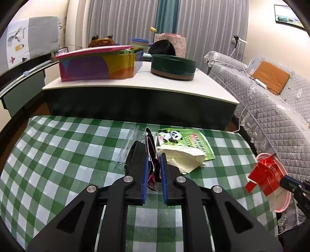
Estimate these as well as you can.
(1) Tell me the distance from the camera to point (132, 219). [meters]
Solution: 0.133 metres
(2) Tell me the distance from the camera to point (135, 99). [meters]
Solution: 0.266 metres
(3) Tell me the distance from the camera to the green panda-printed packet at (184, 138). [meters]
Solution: 0.263 metres
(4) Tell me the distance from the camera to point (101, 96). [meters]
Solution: 0.259 metres
